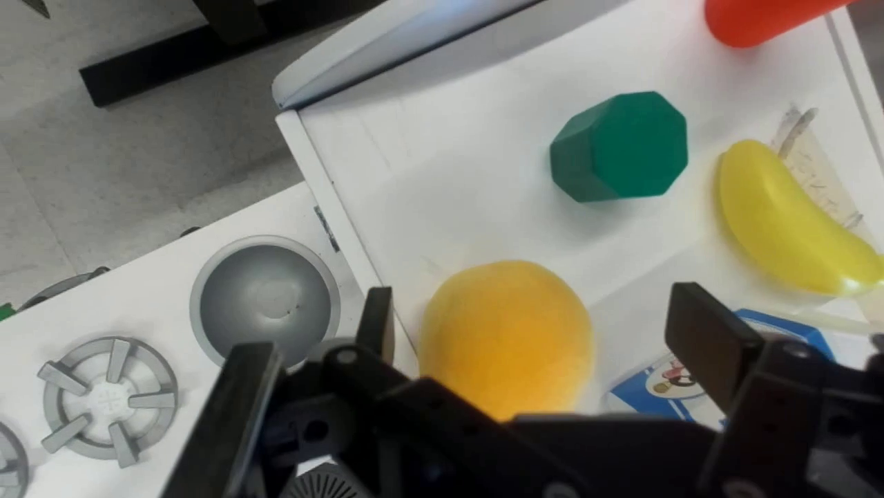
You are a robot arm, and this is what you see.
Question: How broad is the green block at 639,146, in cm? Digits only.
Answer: 3.6

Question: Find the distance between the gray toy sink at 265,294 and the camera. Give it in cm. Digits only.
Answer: 61.6

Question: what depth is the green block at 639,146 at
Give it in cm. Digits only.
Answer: 18.4

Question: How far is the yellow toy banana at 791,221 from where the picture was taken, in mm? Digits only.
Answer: 212

